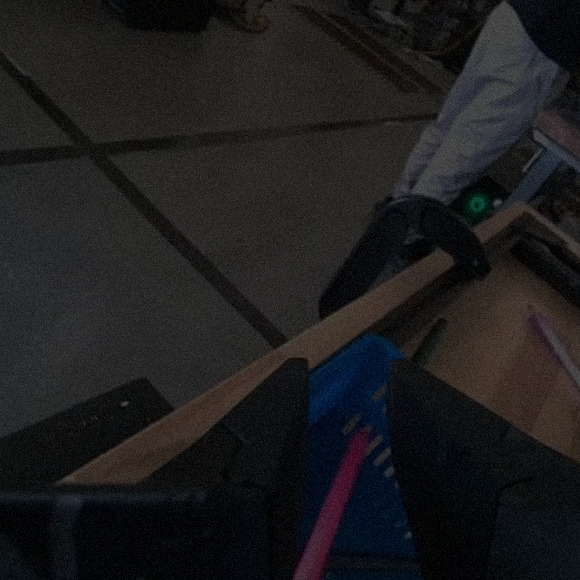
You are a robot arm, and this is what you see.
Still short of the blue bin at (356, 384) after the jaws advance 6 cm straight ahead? Yes
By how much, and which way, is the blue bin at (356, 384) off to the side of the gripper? 1.3 cm to the right
